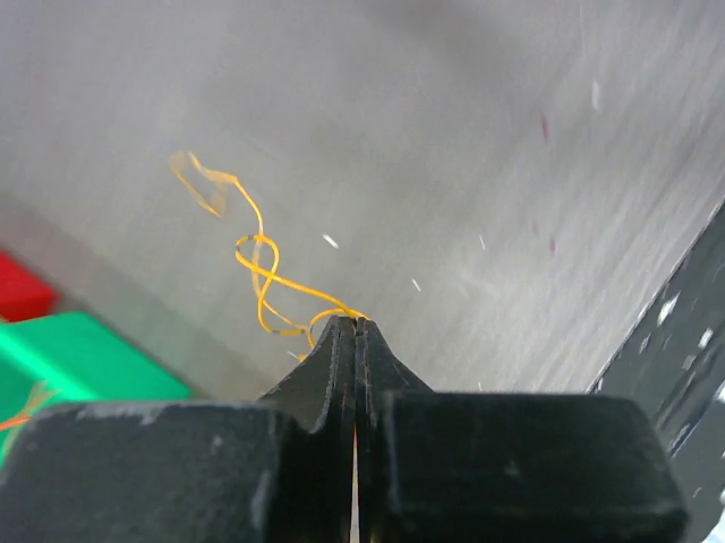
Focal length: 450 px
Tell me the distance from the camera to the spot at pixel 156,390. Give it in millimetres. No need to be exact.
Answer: 277 millimetres
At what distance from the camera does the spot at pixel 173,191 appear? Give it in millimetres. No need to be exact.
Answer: 302 millimetres
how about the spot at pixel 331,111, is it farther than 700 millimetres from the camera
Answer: no
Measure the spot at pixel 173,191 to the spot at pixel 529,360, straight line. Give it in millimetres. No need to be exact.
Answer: 260 millimetres
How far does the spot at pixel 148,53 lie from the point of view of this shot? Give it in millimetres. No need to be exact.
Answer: 298 millimetres
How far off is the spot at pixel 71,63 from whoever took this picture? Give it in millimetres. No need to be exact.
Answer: 305 millimetres
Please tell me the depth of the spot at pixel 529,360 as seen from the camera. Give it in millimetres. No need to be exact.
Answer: 280 millimetres
